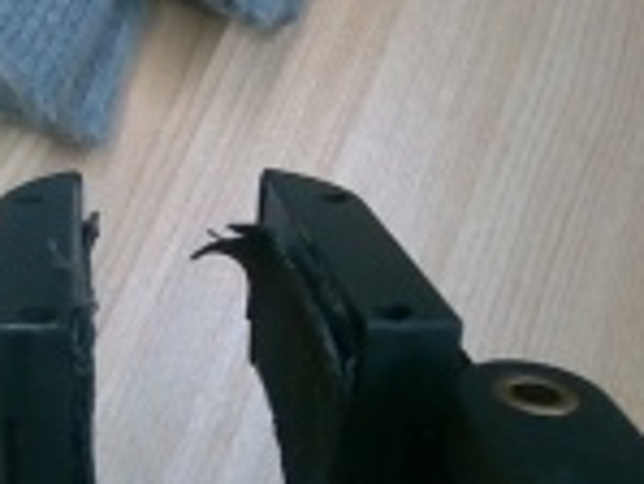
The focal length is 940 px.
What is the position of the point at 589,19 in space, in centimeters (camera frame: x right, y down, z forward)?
(5.6, -4.8, 22.1)

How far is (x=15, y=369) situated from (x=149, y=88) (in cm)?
9.9

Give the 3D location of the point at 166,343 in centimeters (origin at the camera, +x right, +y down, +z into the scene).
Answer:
(-2.6, 1.7, 15.6)

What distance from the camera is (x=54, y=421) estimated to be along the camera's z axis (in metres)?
0.079

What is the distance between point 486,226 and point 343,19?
0.161ft

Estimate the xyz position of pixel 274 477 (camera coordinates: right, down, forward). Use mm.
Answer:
(-8, 39, 158)

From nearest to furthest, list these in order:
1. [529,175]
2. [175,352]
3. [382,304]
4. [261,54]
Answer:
[382,304], [175,352], [261,54], [529,175]

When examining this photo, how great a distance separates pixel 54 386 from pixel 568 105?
6.17 inches

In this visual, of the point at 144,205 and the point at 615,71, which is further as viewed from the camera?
the point at 615,71

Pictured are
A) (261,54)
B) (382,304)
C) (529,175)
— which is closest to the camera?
(382,304)

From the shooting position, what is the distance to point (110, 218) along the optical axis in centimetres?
15.8

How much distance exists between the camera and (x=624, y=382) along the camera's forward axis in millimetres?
197

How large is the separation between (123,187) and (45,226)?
6.7 cm

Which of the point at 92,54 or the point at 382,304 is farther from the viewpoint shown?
the point at 92,54

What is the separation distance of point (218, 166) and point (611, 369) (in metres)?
0.086

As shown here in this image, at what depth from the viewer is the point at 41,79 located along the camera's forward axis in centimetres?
14.8

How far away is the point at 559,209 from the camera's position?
7.96 inches

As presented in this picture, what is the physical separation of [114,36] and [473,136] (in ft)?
0.247

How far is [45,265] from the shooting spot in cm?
8.7

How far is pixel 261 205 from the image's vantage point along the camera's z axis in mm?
111

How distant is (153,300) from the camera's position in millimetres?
157

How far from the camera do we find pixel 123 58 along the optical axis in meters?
0.164

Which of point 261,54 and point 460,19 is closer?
point 261,54
